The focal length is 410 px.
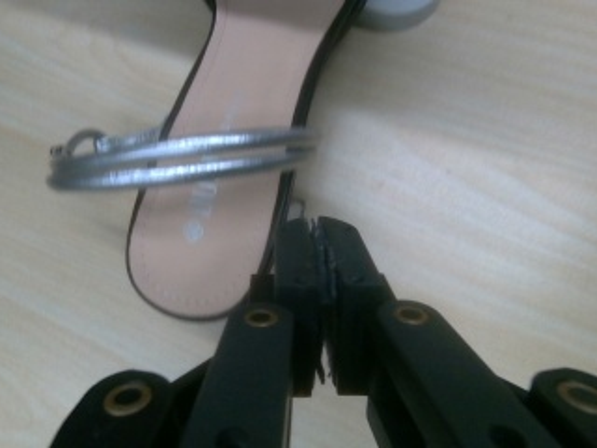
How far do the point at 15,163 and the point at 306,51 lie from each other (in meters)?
0.163

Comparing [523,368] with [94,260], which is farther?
[94,260]

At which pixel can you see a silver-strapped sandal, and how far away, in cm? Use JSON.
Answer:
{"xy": [202, 196], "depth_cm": 14.4}

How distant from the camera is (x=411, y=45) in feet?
0.608

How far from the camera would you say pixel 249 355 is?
61 millimetres

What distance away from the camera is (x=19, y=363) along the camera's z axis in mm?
191

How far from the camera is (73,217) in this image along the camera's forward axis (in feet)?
0.644

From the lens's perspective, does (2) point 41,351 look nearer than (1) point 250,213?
No

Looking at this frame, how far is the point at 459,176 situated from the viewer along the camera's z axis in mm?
176

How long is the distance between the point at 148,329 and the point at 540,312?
0.553 feet

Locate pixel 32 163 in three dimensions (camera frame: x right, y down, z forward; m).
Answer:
(-0.138, -0.032, 0.202)

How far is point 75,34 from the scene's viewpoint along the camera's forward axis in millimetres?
207

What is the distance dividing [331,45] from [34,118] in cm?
16.0

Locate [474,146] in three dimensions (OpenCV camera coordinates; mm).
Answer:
(75, -33, 177)

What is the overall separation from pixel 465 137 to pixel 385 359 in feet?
0.453

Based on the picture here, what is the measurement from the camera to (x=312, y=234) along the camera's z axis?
0.325 feet

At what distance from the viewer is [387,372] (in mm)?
70

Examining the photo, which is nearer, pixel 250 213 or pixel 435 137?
pixel 250 213
